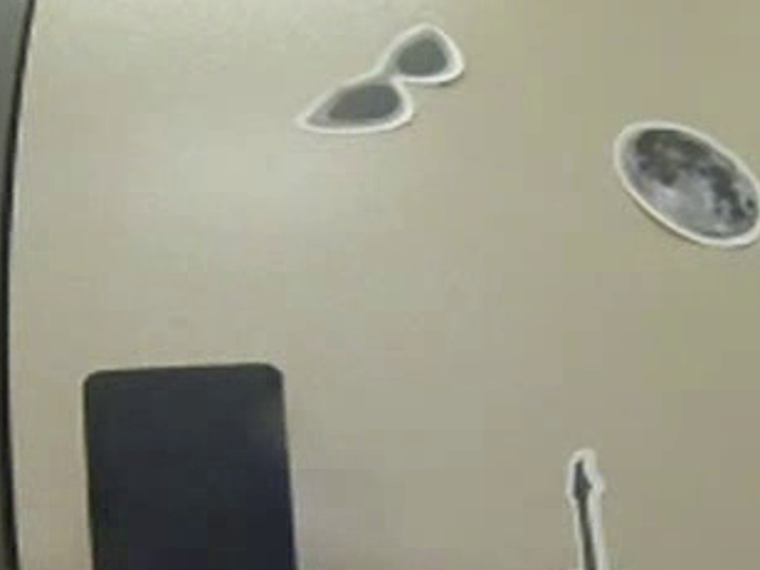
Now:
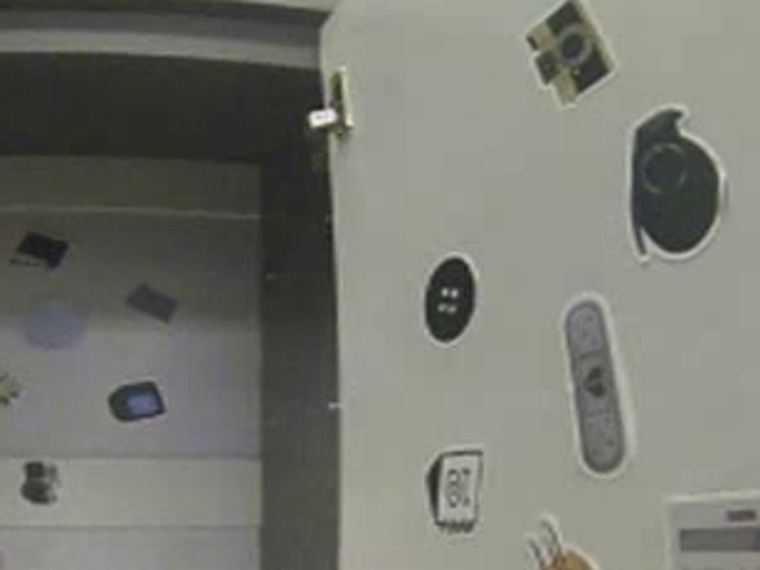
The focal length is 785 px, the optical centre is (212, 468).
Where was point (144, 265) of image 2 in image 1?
hidden
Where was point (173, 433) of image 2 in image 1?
hidden
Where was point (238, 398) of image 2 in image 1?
hidden
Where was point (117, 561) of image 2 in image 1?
out of view
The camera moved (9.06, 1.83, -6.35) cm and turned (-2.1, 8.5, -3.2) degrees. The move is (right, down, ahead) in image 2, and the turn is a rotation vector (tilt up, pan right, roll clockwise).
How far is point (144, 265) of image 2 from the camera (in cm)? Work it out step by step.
In image 1: hidden, so can't triangulate
Depth by eye: about 80.6 cm
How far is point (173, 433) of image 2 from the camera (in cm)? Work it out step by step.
In image 1: hidden, so can't triangulate
Depth by eye: about 80.2 cm
